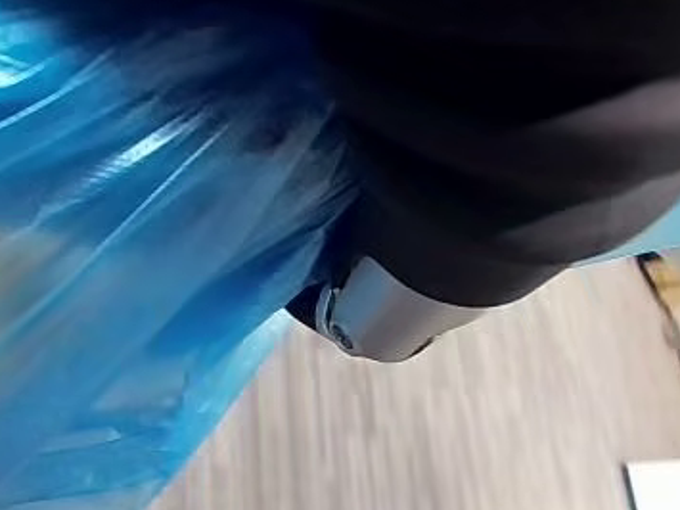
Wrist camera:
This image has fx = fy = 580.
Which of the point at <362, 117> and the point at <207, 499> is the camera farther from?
The point at <207, 499>

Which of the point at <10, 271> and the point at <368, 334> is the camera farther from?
The point at <368, 334>

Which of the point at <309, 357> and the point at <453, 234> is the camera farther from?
The point at <309, 357>

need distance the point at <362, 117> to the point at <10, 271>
4 cm

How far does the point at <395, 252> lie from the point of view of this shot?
8 cm

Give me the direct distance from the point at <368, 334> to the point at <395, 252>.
3 cm

